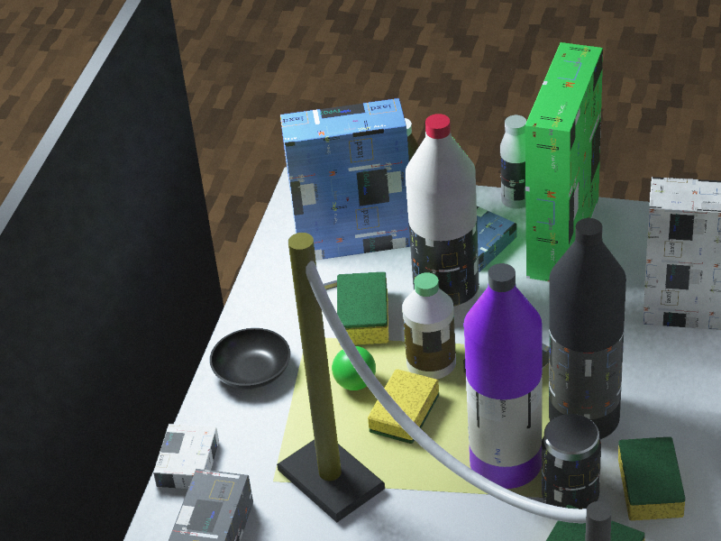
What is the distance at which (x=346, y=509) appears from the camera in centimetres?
198.4

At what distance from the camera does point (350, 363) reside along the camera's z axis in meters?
2.110

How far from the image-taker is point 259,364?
218.9 cm

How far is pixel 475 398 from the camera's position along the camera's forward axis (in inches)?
75.86

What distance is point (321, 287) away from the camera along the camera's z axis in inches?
70.66

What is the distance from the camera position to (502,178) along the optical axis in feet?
7.784

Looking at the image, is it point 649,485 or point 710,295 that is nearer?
point 649,485

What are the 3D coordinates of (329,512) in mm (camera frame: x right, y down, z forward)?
(-37, 288, 1987)

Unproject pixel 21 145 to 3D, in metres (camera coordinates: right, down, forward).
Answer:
(-0.778, -0.286, 3.832)

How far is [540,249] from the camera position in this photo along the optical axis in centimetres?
223.8

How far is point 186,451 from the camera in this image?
6.739 feet

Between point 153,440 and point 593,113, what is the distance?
0.814 metres

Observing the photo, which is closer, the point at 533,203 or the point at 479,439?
the point at 479,439

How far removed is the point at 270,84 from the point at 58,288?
192.4cm

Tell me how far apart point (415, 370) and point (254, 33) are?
2105 mm

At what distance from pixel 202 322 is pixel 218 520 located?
75.2cm

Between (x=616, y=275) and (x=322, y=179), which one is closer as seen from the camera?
(x=616, y=275)
